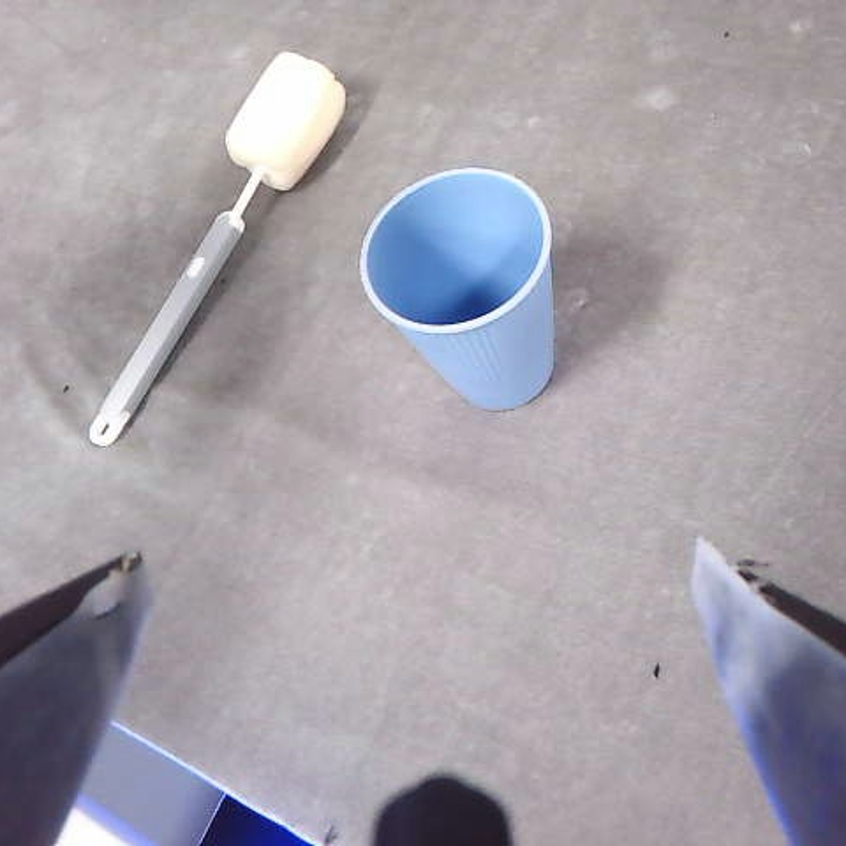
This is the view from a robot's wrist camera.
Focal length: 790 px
**Question:** If someone blew on the handle from the side facing the middle of the photo, which way would it drift in the image, right or left?
**Answer:** Left

**Question:** If this photo were flipped top to bottom, would the cup appear to the right or left of the handle?
**Answer:** Right

